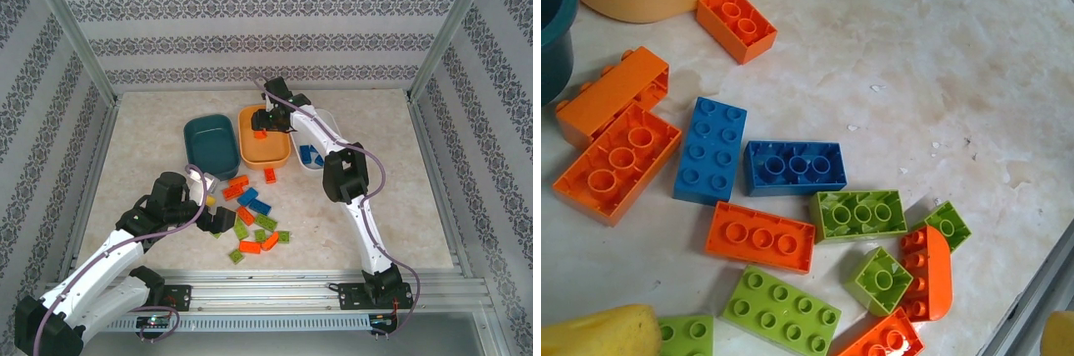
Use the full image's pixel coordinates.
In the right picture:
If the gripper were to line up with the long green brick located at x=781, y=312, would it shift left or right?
Left
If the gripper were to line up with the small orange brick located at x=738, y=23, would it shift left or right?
Left
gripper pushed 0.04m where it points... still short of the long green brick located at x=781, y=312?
Yes
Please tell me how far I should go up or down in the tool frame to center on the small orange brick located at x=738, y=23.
0.056m up
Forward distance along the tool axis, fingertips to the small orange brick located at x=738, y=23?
0.224m
